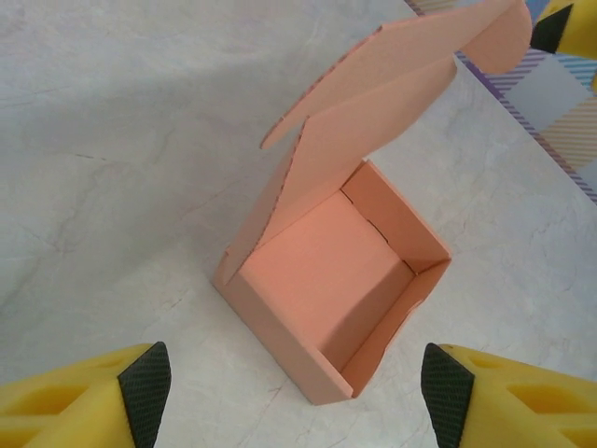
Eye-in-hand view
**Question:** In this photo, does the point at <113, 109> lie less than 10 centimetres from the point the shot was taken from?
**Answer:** no

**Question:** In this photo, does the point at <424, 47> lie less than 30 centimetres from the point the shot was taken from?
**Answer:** yes

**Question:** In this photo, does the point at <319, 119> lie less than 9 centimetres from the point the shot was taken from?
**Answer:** no

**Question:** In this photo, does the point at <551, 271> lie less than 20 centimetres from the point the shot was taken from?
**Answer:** no

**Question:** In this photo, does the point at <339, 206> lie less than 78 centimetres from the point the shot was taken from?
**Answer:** yes

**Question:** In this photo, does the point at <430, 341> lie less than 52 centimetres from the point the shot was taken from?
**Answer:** yes

